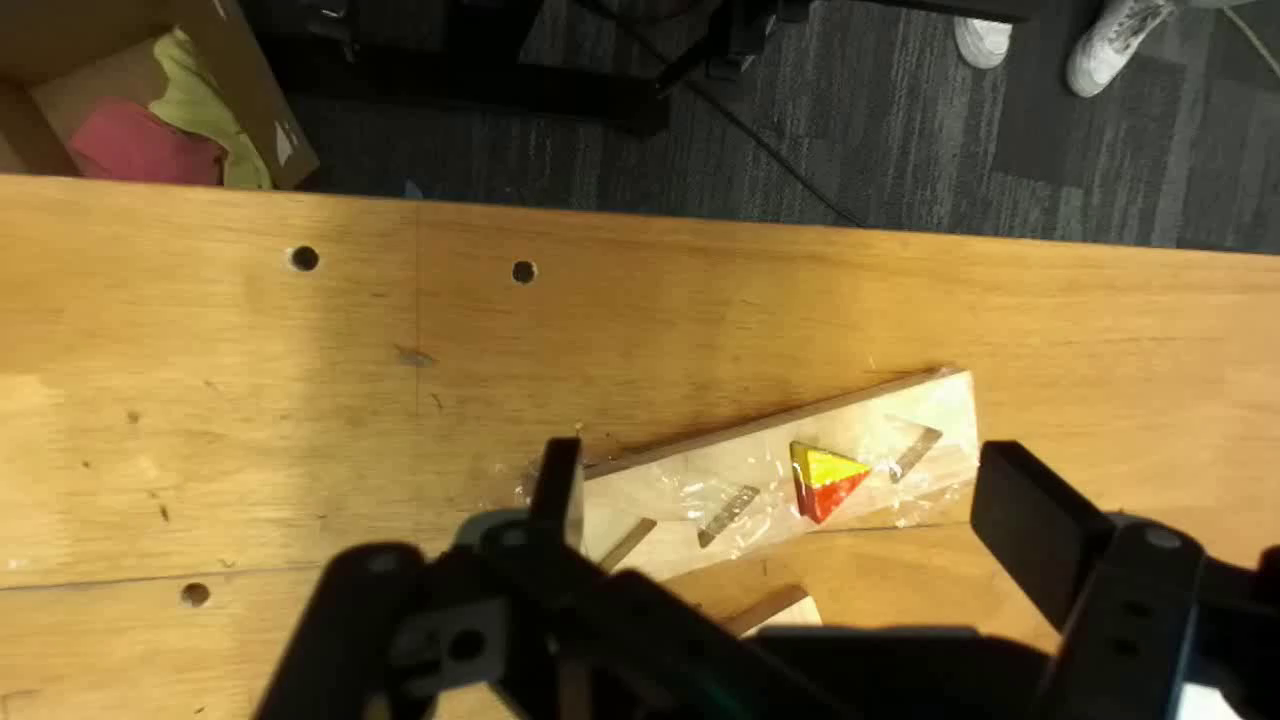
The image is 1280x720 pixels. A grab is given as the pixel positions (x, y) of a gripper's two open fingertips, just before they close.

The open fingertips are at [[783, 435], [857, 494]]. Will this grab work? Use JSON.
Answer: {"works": true}

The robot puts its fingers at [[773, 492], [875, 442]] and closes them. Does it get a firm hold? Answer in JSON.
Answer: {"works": true}

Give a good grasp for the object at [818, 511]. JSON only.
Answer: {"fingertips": [[790, 520], [861, 445]]}

